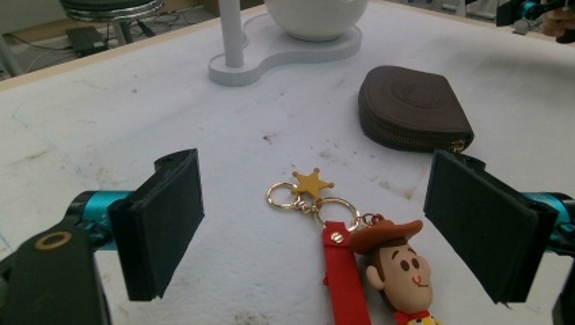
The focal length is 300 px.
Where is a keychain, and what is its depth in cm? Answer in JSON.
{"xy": [353, 249], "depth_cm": 16.1}
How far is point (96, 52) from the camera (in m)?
1.654
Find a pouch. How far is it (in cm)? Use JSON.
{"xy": [412, 104], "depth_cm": 24.9}
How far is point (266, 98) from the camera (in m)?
0.296
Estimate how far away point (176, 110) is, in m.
0.273
